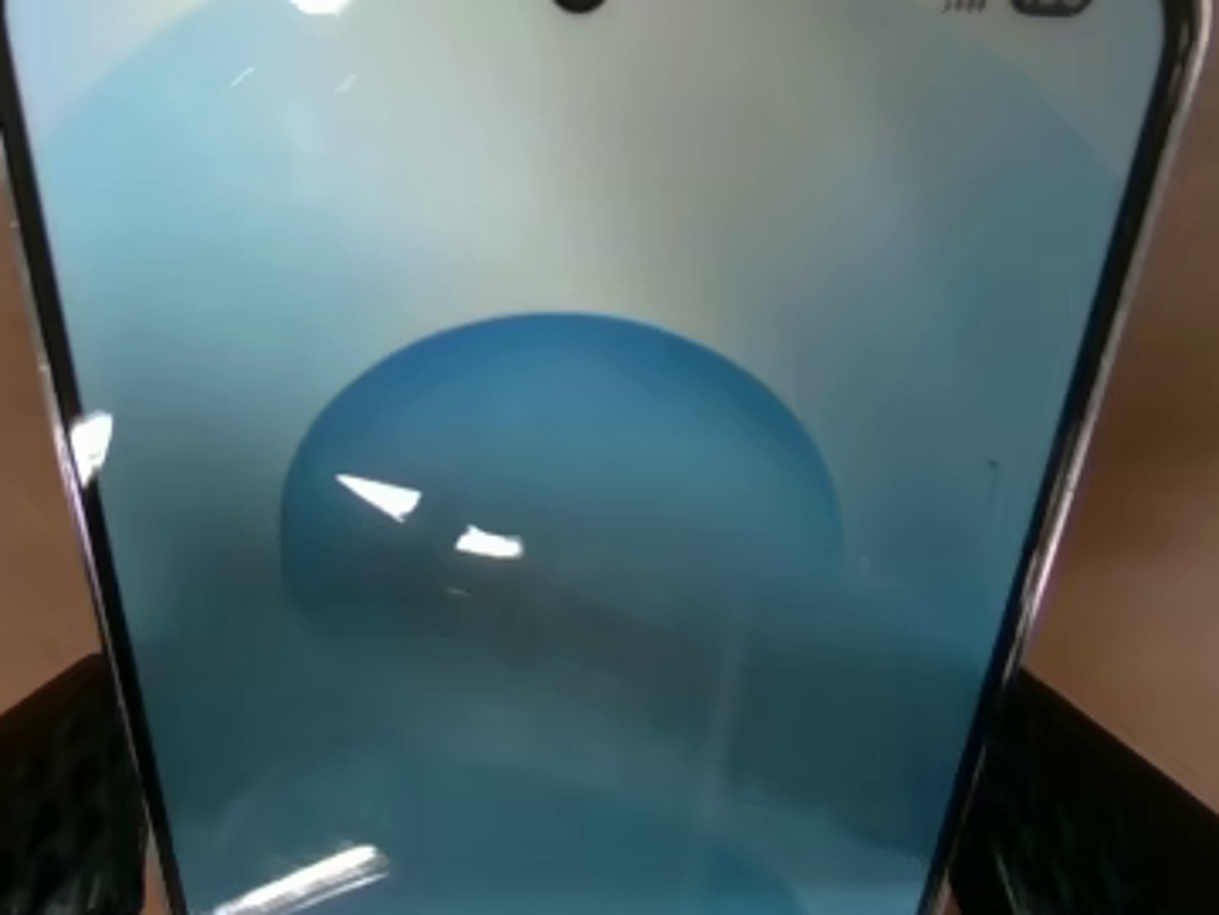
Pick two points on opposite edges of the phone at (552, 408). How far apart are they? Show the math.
True size ≈ 7.1 cm
Endpoints: (48, 391), (1083, 427)
Apparent size = √((1083 - 48)² + (427 - 391)²) = 1036 px
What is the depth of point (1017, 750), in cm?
8.0
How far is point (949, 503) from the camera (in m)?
0.077
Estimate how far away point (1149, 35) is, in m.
0.062
